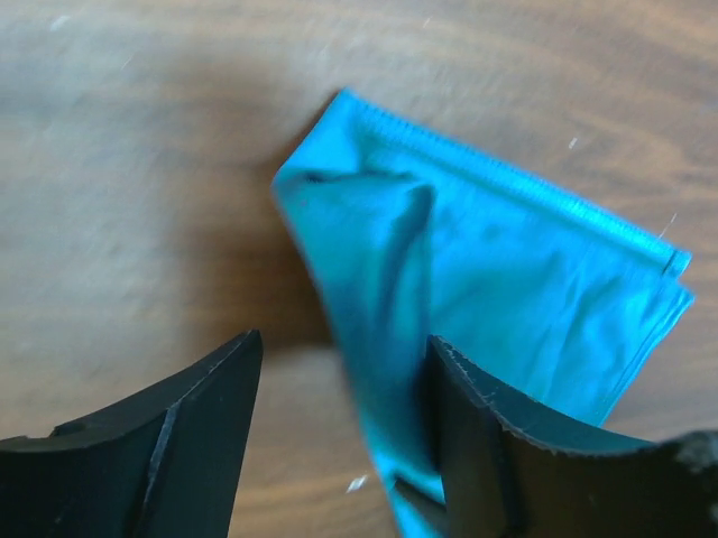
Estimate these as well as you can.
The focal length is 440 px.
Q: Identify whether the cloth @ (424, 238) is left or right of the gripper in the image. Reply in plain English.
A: From what I can see, right.
